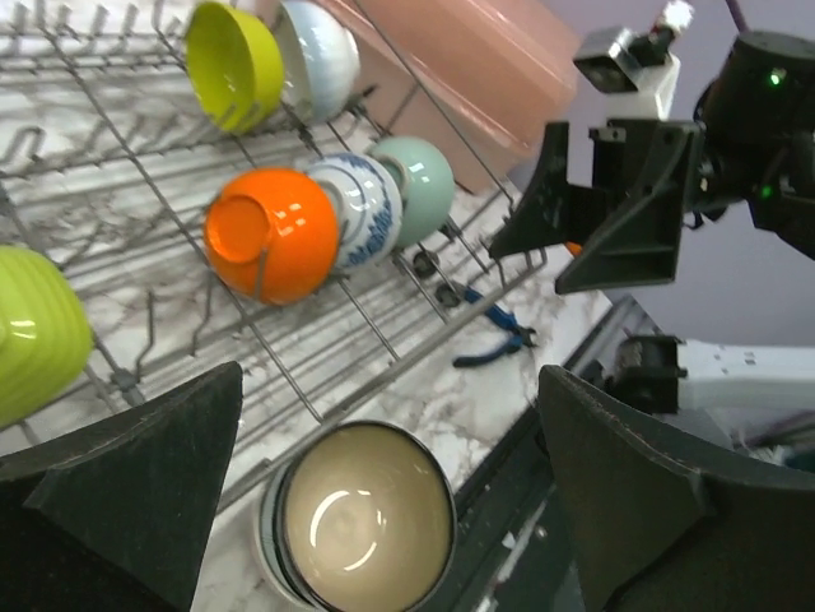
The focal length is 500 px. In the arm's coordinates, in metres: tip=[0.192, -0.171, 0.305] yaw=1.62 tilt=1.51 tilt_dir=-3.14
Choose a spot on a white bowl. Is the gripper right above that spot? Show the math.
White bowl: at (363, 191)
Going straight down, the gripper lands at: (191, 545)
Offset right in the picture ≈ 0.055 m
Offset up in the picture ≈ 0.273 m
Picture right, in the arm's axes = (cos(yaw), sin(yaw)) = (cos(1.62), sin(1.62)) = (-0.049, 0.999)
Picture up, in the arm's axes = (-sin(yaw), cos(yaw)) = (-0.999, -0.049)
Move = offset right * picture right + offset up * picture up = 0.055 * (-0.049, 0.999) + 0.273 * (-0.999, -0.049) = (-0.275, 0.042) m
Goal = tip + move = (0.192, -0.171) + (-0.275, 0.042) = (-0.083, -0.129) m
Distance to move = sqrt((-0.275)^2 + 0.042^2) = 0.278 m
Lined up (within 0.02 m)? 0.278 >= 0.02, so no
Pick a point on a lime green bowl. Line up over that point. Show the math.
Lime green bowl: at (46, 338)
Going straight down, the gripper lands at: (191, 545)
Offset right in the picture ≈ -0.118 m
Offset up in the picture ≈ 0.078 m
Picture right, in the arm's axes = (cos(yaw), sin(yaw)) = (cos(1.62), sin(1.62)) = (-0.049, 0.999)
Picture up, in the arm's axes = (-sin(yaw), cos(yaw)) = (-0.999, -0.049)
Move = offset right * picture right + offset up * picture up = -0.118 * (-0.049, 0.999) + 0.078 * (-0.999, -0.049) = (-0.072, -0.122) m
Goal = tip + move = (0.192, -0.171) + (-0.072, -0.122) = (0.120, -0.293) m
Distance to move = sqrt((-0.072)^2 + (-0.122)^2) = 0.142 m
Already lined up (within 0.02 m)? 0.142 >= 0.02, so no
